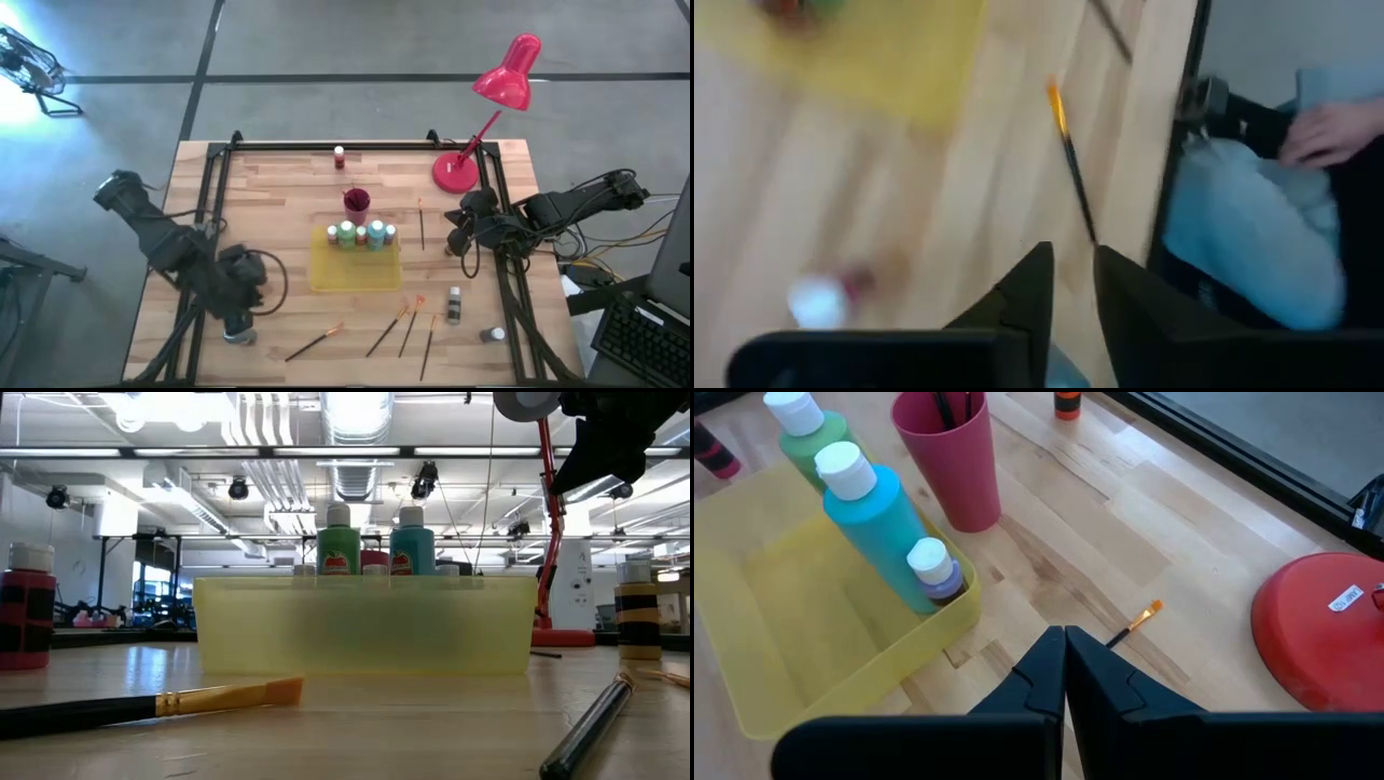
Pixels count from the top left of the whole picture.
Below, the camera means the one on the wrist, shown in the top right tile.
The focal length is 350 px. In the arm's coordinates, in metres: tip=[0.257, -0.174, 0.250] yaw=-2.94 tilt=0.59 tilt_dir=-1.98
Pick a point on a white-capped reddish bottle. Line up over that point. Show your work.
White-capped reddish bottle: pixel (817, 302)
Where the gripper would land: (964, 245)
Error right in the image: about -0.102 m
Error up in the image: about -0.033 m
Image right, in the arm's axes = (cos(yaw), sin(yaw)) = (cos(-2.94), sin(-2.94)) = (-0.980, -0.200)
Image up, in the arm's axes = (-sin(yaw), cos(yaw)) = (0.200, -0.980)
Move = error right * image right + error up * image up = -0.102 * (-0.980, -0.200) + (-0.033) * (0.200, -0.980) = (0.093, 0.053) m
Goal = tip + move = (0.257, -0.174) + (0.093, 0.053) = (0.350, -0.121) m
Length of the move = sqrt(0.093^2 + 0.053^2) = 0.107 m
Already lined up (within 0.02 m)? 0.107 >= 0.02, so no
